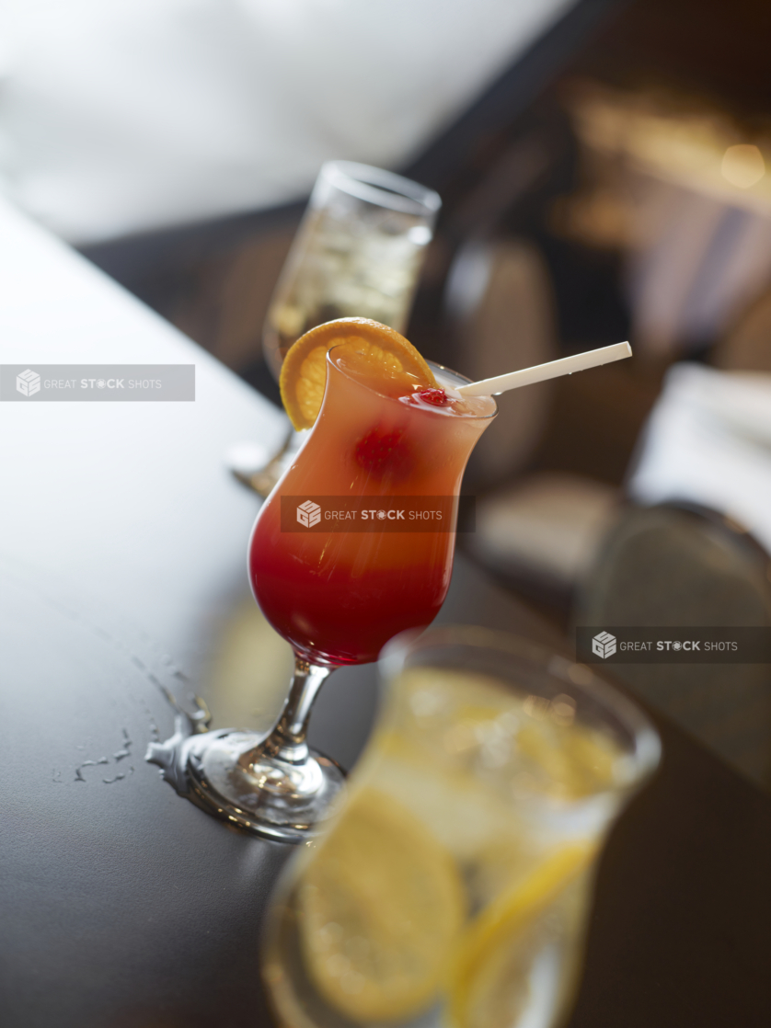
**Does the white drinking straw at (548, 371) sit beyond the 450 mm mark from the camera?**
yes

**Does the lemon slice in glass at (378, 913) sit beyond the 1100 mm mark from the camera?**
no

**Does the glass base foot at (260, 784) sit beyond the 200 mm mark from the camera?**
yes

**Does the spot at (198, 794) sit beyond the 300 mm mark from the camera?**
yes

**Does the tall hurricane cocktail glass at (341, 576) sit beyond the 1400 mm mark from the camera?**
no

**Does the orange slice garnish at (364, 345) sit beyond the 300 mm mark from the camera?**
yes

